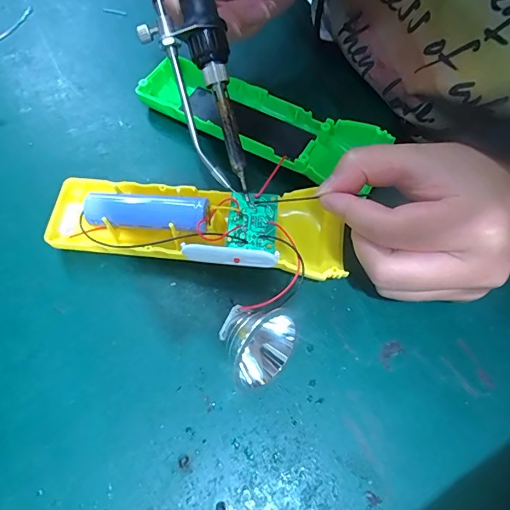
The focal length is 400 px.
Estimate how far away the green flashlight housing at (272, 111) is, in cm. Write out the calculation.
Edge pixels: (163, 61), (394, 142)
Real size ≈ 15.9 cm
Size in the image = sqrt((394 - 163)^2 + (142 - 61)^2) = 245 px
Depth = focal length * real size / size in the image = 400 * 15.9 / 245 = 26.0 cm
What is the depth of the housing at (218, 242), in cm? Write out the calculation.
Edge pixels: (54, 204), (342, 241)
Real size ≈ 16.2 cm
Size in the image = sqrt((342 - 54)^2 + (241 - 204)^2) = 290 px
Depth = focal length * real size / size in the image = 400 * 16.2 / 290 = 22.3 cm
